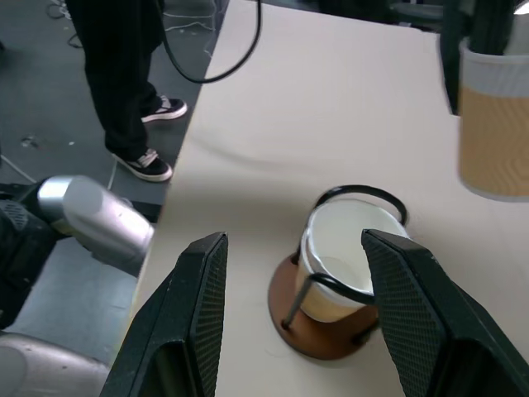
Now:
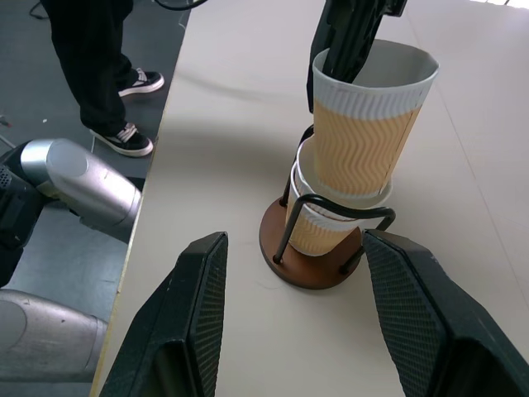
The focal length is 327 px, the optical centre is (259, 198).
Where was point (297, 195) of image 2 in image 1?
[309, 270]
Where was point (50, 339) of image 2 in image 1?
[49, 385]
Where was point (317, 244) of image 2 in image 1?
[328, 312]
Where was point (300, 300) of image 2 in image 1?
[308, 371]
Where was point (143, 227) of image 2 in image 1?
[150, 281]
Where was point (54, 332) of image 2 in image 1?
[53, 377]
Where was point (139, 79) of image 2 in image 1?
[162, 106]
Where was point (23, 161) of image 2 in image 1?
[41, 198]
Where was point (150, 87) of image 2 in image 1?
[172, 114]
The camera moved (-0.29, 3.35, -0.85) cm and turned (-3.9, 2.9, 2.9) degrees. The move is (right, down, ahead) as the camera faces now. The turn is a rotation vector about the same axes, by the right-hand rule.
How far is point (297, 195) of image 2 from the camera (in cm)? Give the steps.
Same point in image 1: (309, 270)
Lens distortion: small
Without the rotation = (309, 270) rotated by (3.9, -2.9, -2.9) degrees = (295, 244)
Parallax in y = 244 − 195 = 49 px
Pixels from centre = 244 − 198 = 46 px
Depth = (focal length × move down − pixels from centre × move ahead) ÷ parallax = (327 × 3.35 − 46 × (-0.85)) ÷ 49 = (1095.45 − (-39.1)) ÷ 49 = 1134.55 ÷ 49 = 23.2 cm
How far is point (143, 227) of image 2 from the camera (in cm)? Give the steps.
Same point in image 1: (150, 281)
Lens distortion: small
Without the rotation = (150, 281) rotated by (3.9, -2.9, -2.9) degrees = (137, 265)
Parallax in y = 265 − 227 = 38 px
Pixels from centre = 265 − 198 = 67 px
Depth = (focal length × move down − pixels from centre × move ahead) ÷ parallax = (327 × 3.35 − 67 × (-0.85)) ÷ 38 = (1095.45 − (-56.95)) ÷ 38 = 1152.4 ÷ 38 = 30.3 cm
